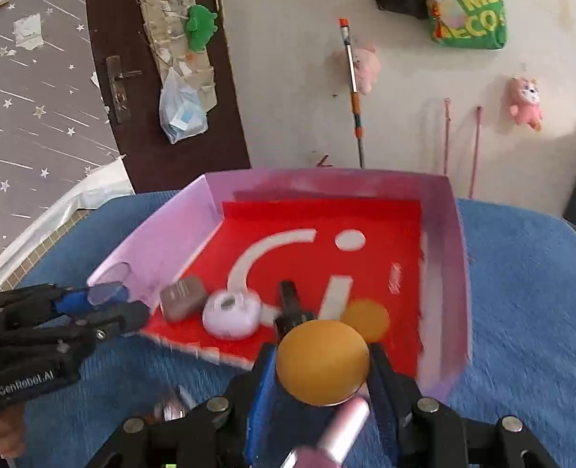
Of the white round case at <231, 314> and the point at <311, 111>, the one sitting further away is the point at <311, 111>.
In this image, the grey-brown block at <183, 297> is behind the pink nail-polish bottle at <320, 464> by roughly 13.5 centimetres.
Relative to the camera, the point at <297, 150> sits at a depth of 152.8 centimetres.
